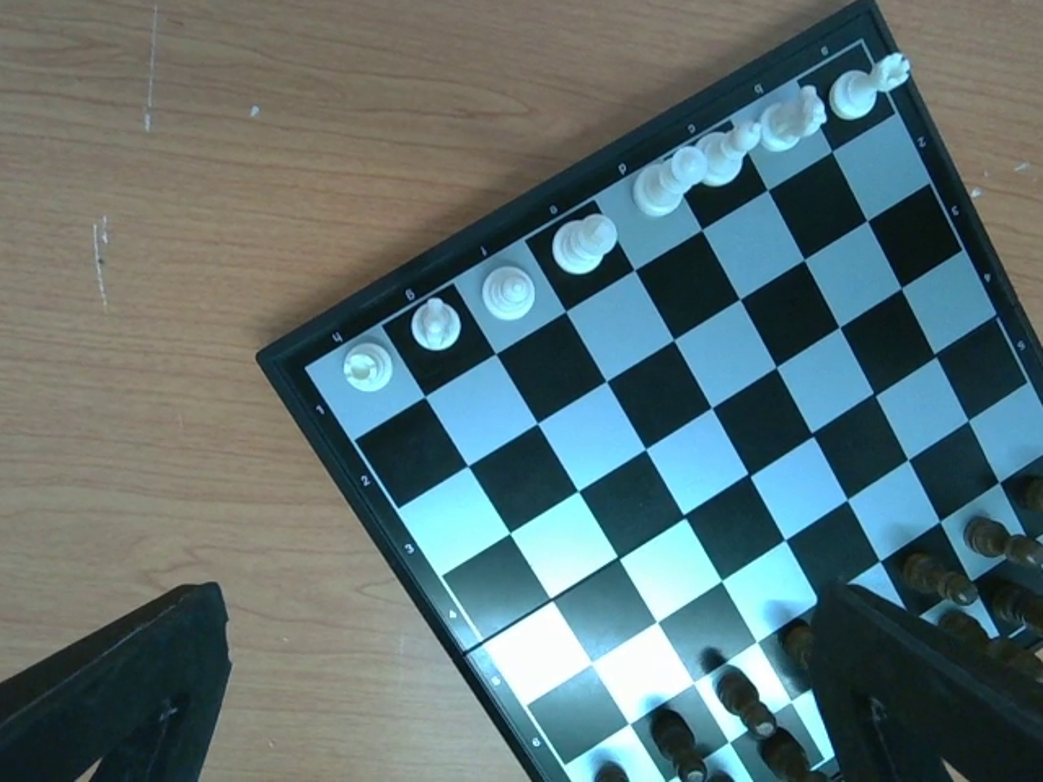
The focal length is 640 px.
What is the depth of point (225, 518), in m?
0.26
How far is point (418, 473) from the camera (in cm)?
24.5
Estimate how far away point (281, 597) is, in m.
0.26
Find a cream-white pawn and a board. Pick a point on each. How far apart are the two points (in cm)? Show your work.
Cream-white pawn: at (853, 93), depth ≈ 24.3 cm
Board: at (776, 403), depth ≈ 25.7 cm
Offset in the image plane ≈ 12.2 cm
Depth offset = 25.7 − 24.3 = 1.4 cm
Distance = √(offset in the image plane² + depth offset²) = √(12.2² + 1.4²) = 12.3 cm
